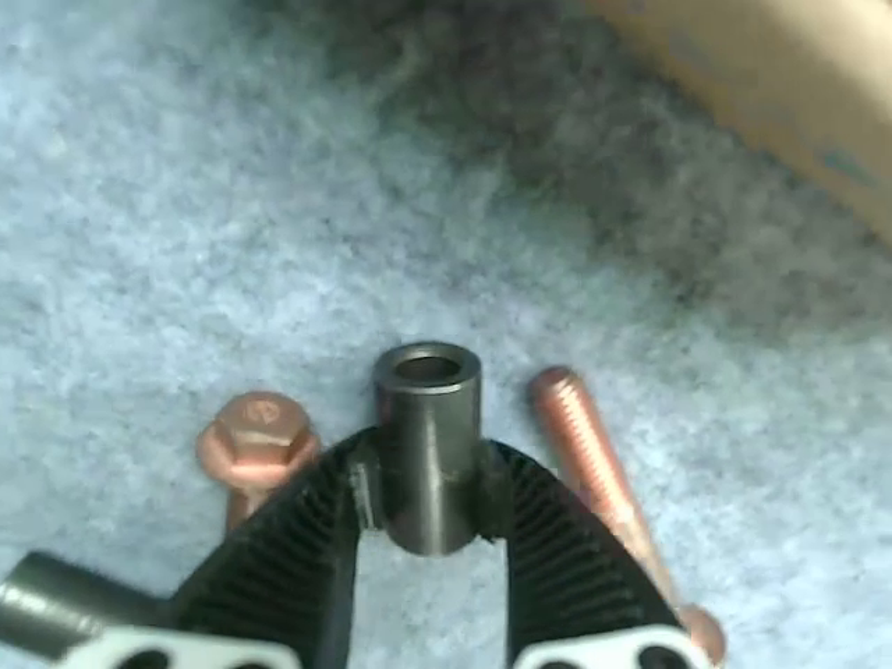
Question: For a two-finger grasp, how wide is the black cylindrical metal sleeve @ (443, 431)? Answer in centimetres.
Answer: Just about 1.7 cm.

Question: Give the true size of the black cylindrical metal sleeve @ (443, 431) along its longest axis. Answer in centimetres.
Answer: 3.6 cm.

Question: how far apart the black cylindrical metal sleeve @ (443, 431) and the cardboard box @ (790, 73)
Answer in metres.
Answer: ~0.068 m

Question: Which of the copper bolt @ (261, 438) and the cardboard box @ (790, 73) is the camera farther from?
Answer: The more distant is the copper bolt.

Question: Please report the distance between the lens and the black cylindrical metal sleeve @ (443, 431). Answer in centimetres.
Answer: It's 10.0 cm away.

